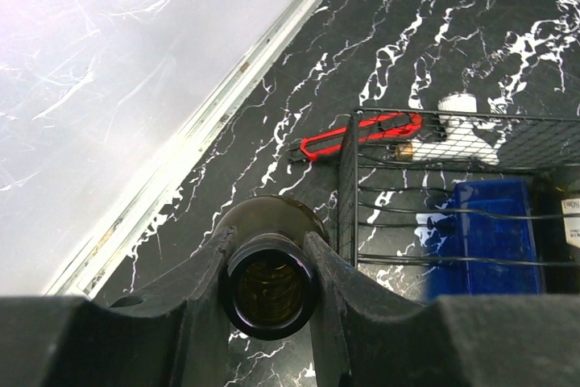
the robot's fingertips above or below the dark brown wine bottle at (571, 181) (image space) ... Below
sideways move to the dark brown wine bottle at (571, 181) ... Right by 27.4 cm
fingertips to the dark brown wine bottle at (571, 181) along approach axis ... 13.0 cm
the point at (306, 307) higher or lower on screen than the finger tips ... Lower
